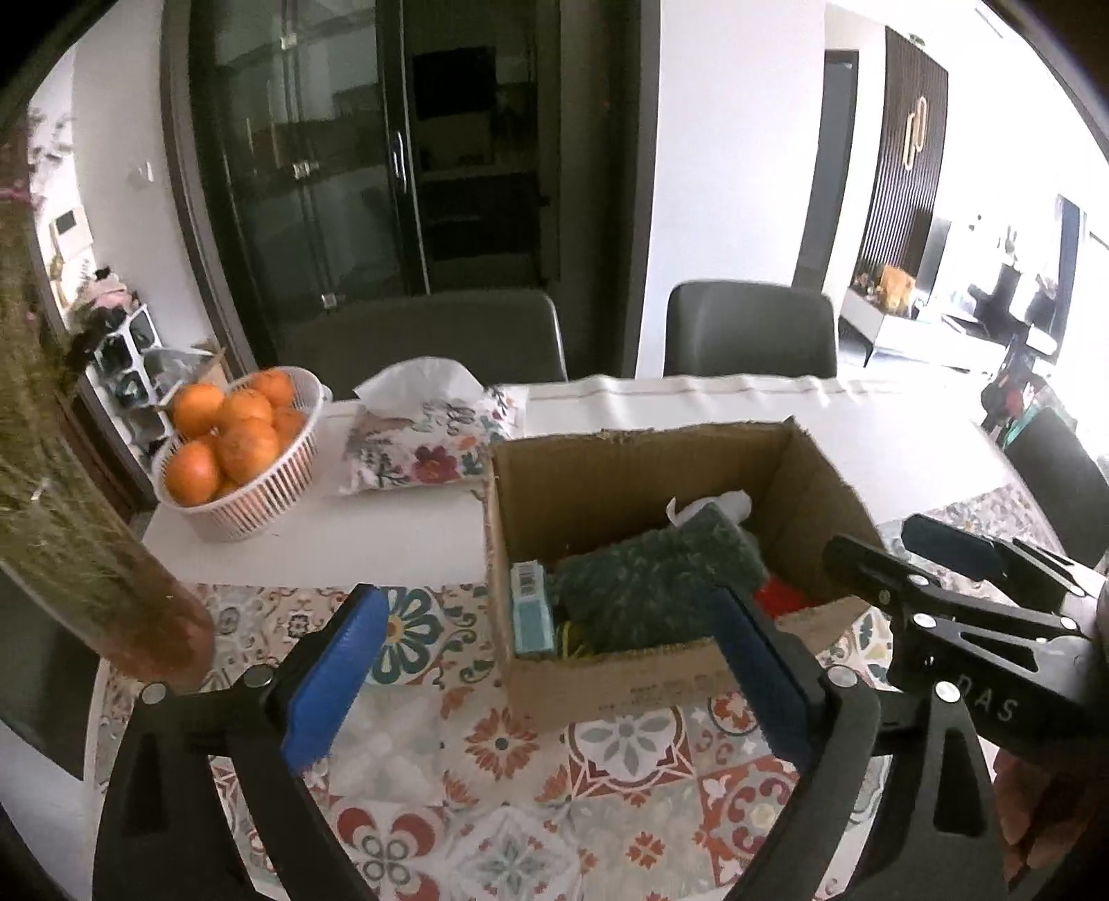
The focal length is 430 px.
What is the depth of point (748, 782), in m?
0.230
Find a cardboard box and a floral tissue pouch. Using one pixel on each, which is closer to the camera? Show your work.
Cardboard box: at (560, 495), depth ≈ 30.0 cm
Floral tissue pouch: at (437, 448), depth ≈ 41.0 cm
Comparison: 30.0 < 41.0
Answer: cardboard box
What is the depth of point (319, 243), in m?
1.138
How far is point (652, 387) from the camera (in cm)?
56.2
